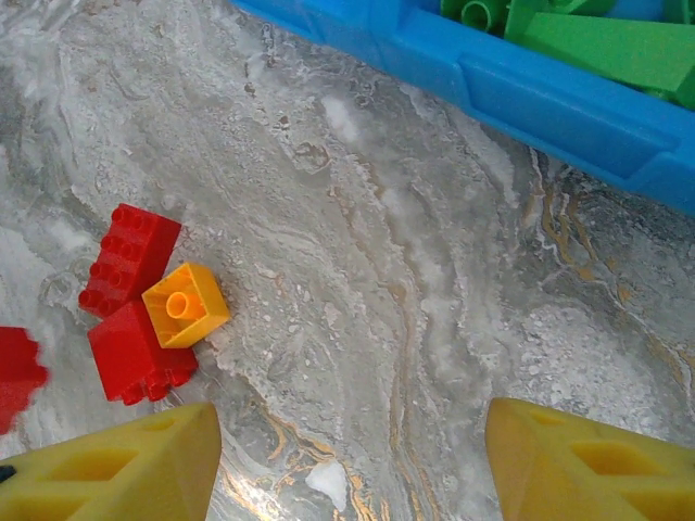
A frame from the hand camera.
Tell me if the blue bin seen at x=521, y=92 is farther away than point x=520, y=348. no
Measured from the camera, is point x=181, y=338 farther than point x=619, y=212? yes
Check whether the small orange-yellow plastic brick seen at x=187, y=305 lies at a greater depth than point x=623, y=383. yes
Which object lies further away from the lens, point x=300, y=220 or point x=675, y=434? point x=300, y=220
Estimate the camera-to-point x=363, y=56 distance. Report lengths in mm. 194 mm
